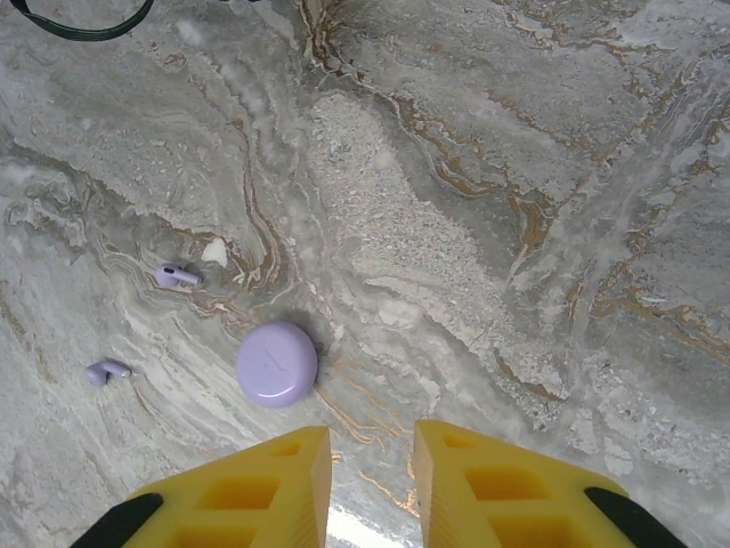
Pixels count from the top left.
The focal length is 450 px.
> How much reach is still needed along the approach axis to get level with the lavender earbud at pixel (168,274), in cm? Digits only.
19.2
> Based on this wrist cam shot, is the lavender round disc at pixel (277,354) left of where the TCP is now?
yes
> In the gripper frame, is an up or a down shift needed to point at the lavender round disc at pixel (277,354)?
down
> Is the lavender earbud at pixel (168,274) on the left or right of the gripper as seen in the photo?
left
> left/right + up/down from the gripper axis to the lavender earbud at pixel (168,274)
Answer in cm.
13.2 to the left and 5.5 down
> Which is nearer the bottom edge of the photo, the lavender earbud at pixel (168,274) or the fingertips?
the fingertips
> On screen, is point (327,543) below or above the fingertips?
below
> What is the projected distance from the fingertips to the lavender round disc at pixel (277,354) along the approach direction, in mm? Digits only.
134
